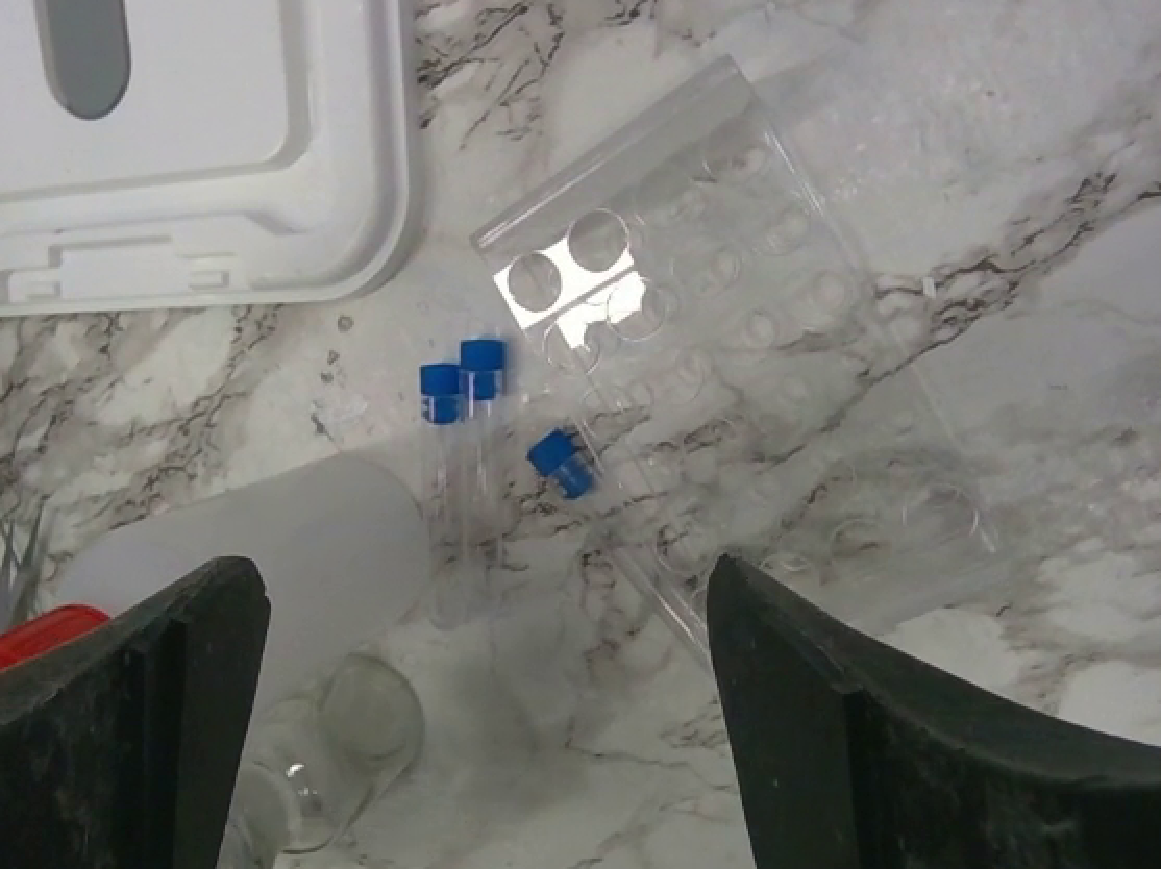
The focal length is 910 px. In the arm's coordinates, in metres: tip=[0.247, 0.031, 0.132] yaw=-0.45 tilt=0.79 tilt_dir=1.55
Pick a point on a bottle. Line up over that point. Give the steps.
Bottle: pixel (284, 786)
Spot straight below the gripper: (662, 464)
Gap right in the image ≈ -0.091 m
Gap up in the image ≈ -0.087 m
Image right, in the arm's axes = (cos(yaw), sin(yaw)) = (cos(-0.45), sin(-0.45)) = (0.900, -0.435)
Image up, in the arm's axes = (-sin(yaw), cos(yaw)) = (0.435, 0.900)
Move = gap right × image right + gap up × image up = -0.091 × (0.900, -0.435) + (-0.087) × (0.435, 0.900) = (-0.120, -0.039) m
New position = tip + move = (0.247, 0.031) + (-0.120, -0.039) = (0.127, -0.008) m
Distance to move = √((-0.120)² + (-0.039)²) = 0.126 m
Lined up before the move (within 0.02 m)? 0.126 ≥ 0.02, so no
